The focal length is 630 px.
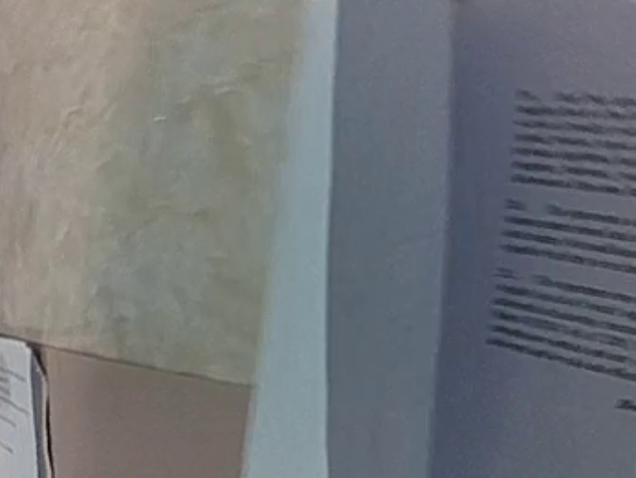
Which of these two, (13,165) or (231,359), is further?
(13,165)

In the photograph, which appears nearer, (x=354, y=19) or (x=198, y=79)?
(x=354, y=19)

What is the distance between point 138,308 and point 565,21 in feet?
0.845

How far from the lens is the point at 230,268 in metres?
0.283

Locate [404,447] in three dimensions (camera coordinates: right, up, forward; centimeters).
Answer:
(3.0, -7.3, 21.0)

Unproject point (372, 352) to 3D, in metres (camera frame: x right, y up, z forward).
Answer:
(0.020, -0.041, 0.223)

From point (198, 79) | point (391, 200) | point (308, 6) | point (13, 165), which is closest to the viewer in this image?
point (391, 200)

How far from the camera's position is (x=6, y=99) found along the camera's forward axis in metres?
0.521

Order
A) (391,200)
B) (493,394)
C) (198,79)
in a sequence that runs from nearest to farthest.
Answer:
1. (493,394)
2. (391,200)
3. (198,79)

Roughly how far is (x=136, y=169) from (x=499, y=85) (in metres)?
0.219

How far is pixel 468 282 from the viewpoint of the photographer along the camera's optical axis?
0.201 meters

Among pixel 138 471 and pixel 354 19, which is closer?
pixel 354 19

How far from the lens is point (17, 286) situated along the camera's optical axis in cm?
46.6

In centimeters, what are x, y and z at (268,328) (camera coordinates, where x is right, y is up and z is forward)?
(-2.1, -3.8, 26.3)

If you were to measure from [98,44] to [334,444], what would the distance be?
1.010 ft

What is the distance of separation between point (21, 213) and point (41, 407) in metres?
0.156

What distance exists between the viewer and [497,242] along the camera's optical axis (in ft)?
0.639

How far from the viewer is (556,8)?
0.183m

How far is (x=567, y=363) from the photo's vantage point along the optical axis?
0.577 feet

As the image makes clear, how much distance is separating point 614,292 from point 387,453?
99 millimetres

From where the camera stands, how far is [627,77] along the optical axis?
0.549ft

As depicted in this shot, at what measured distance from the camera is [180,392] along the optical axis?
30.4 centimetres

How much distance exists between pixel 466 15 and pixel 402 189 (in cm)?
6.6
